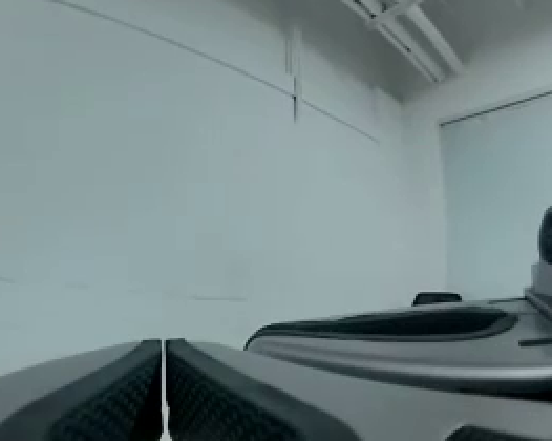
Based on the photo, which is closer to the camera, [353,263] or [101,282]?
[101,282]

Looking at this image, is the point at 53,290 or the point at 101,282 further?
the point at 101,282

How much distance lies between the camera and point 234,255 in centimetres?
136.4

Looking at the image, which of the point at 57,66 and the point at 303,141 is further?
the point at 303,141

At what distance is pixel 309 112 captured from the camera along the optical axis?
1.810 meters

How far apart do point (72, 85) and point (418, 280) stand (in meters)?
2.531

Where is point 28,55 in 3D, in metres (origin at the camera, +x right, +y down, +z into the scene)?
(-0.831, -0.587, 0.780)

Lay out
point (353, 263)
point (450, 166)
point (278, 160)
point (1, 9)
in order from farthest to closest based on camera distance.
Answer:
point (450, 166) > point (353, 263) > point (278, 160) > point (1, 9)

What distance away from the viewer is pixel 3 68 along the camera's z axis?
28.25 inches

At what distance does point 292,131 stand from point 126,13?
3.327 feet

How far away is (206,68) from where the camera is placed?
1.335m

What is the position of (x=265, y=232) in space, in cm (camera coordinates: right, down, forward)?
(-4.7, 5.4, 149.6)

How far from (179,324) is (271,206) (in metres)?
0.688

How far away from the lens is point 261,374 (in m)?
0.089

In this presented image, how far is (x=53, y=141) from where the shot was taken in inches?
33.61

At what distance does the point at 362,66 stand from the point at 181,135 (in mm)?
1770

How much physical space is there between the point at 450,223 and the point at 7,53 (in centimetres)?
277.1

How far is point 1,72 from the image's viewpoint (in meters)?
0.713

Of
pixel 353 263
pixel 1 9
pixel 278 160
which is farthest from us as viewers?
pixel 353 263

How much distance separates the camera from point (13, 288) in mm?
750

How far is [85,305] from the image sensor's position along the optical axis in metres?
0.915

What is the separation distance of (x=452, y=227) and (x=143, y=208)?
7.087ft

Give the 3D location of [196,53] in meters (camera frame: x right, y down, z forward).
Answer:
(-0.327, -0.767, 1.301)
